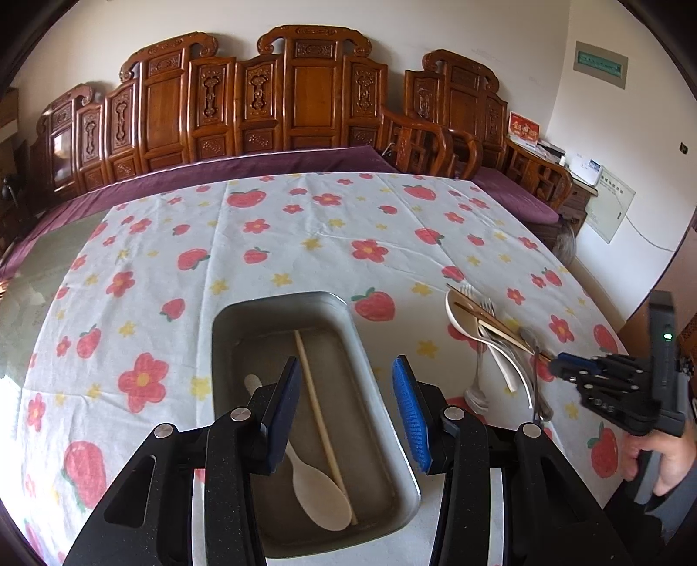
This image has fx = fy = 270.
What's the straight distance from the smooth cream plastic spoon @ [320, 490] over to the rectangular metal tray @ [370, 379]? Close to 0.096 meters.
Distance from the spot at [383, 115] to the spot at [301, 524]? Approximately 1.354 meters.
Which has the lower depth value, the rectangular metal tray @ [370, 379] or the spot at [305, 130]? The rectangular metal tray @ [370, 379], by the look of it.
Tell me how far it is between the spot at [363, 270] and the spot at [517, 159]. Close to 1.457 meters.
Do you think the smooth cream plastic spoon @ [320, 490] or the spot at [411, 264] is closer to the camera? I'd say the smooth cream plastic spoon @ [320, 490].
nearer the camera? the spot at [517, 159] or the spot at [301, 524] Closer: the spot at [301, 524]
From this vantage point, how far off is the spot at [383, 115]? It's 1.027 meters away.
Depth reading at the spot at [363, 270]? I'd estimate 0.355 meters.
